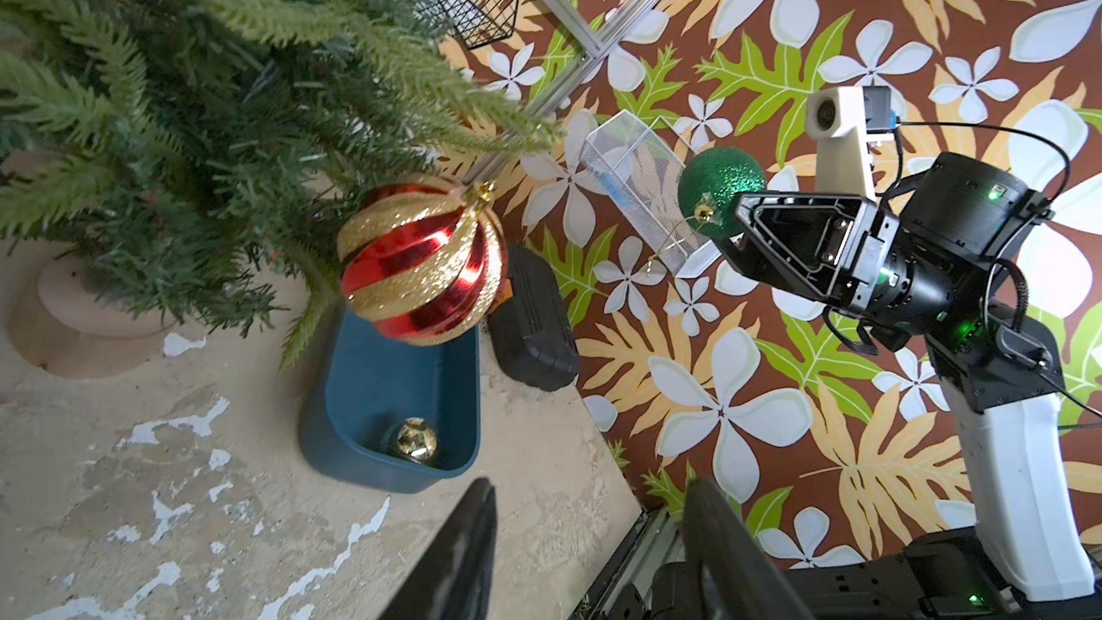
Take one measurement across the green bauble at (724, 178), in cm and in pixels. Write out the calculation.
True size ≈ 5.6 cm
Edge pixels: (695, 228), (741, 150)
Size in the image = √((741 − 695)² + (228 − 150)²) = 91 px
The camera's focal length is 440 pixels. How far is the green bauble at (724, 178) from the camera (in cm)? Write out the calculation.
Depth = focal length × true size / size in the image = 440 × 5.6 / 91 = 27.1 cm
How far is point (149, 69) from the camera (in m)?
0.20
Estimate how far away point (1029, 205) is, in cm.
29.7
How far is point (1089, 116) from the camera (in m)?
0.58
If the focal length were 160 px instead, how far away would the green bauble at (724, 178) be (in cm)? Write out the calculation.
Depth = focal length × true size / size in the image = 160 × 5.6 / 91 = 9.8 cm
